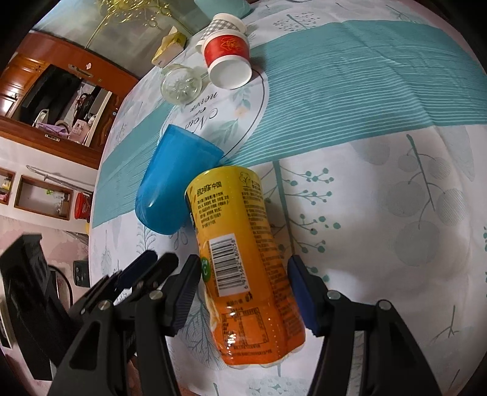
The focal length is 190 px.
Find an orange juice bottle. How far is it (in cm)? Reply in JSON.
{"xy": [256, 322], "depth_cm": 8.3}
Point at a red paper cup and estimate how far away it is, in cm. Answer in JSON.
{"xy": [229, 54], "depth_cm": 16.1}
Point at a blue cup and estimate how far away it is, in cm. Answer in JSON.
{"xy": [183, 154], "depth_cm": 15.3}
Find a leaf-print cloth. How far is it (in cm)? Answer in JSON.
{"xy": [366, 145], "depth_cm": 12.1}
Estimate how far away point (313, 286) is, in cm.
8.1
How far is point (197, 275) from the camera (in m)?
0.105
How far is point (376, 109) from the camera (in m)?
0.117
